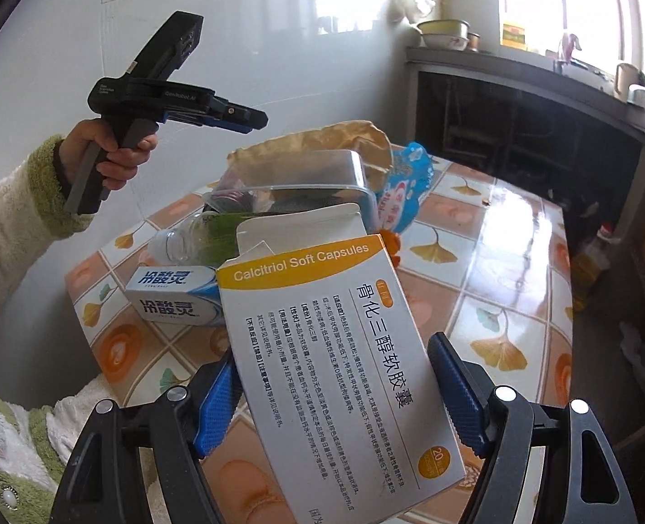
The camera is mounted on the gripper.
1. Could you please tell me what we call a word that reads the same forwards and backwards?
A palindrome
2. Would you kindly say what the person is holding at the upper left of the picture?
A black hand-held gripper
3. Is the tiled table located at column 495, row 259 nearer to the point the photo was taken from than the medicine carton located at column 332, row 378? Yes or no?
No
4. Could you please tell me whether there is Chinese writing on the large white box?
Yes, there is.
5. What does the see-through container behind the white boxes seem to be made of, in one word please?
Plastic
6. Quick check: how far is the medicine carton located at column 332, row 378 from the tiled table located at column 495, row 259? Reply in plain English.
I'd say 10.1 inches.
